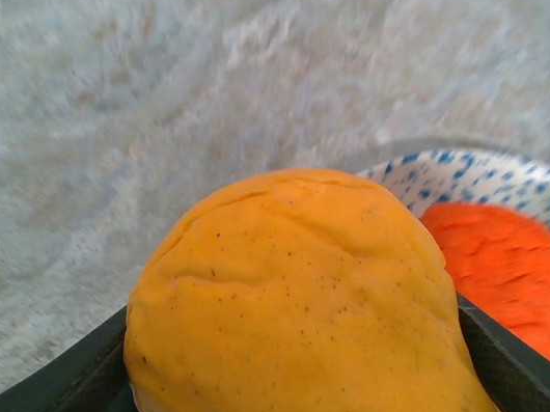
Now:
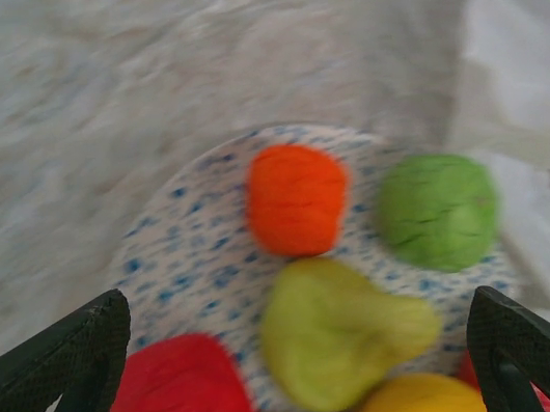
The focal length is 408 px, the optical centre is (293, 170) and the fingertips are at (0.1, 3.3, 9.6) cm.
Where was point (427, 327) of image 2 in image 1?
out of view
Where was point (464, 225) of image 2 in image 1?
out of view
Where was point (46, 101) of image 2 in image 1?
[126, 77]
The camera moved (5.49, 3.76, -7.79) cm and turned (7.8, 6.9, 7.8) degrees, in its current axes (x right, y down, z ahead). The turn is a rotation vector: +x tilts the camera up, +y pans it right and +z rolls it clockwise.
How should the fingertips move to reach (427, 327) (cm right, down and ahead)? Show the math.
Match in image 1: out of view, so can't triangulate
Estimated depth ≈ 16.1 cm
Right of the camera = (x - centre x) * depth / focal length = (427 - 293) * 16.1 / 408 = 5.3 cm
Down from the camera = (y - centre y) * depth / focal length = (327 - 170) * 16.1 / 408 = 6.2 cm
Offset = (right, down, depth) - fingertips = (5.3, 6.2, 16.1) - (0.1, 3.3, 9.6) = (5.2, 2.9, 6.5) cm
Between the fingers? no
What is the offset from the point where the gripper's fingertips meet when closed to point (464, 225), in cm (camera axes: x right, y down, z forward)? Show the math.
Match in image 1: out of view, so can't triangulate
Estimated depth ≈ 21.0 cm
Right of the camera = (x - centre x) * depth / focal length = (464 - 293) * 21.0 / 408 = 8.8 cm
Down from the camera = (y - centre y) * depth / focal length = (225 - 170) * 21.0 / 408 = 2.8 cm
Offset = (right, down, depth) - fingertips = (8.8, 2.8, 21.0) - (0.1, 3.3, 9.6) = (8.7, -0.5, 11.4) cm
Between the fingers? no
